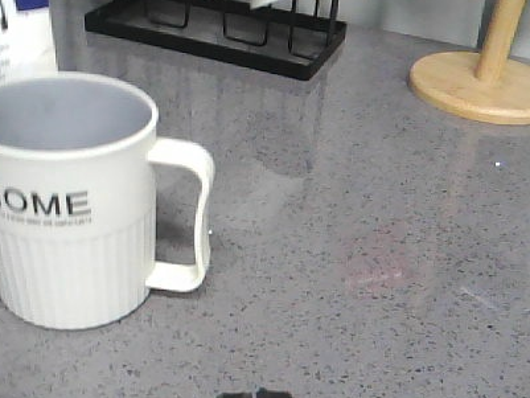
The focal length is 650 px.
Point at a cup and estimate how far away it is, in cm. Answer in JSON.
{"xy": [90, 196], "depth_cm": 26.8}
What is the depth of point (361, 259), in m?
0.378
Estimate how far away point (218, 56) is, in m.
0.582
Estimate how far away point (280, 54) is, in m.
0.594
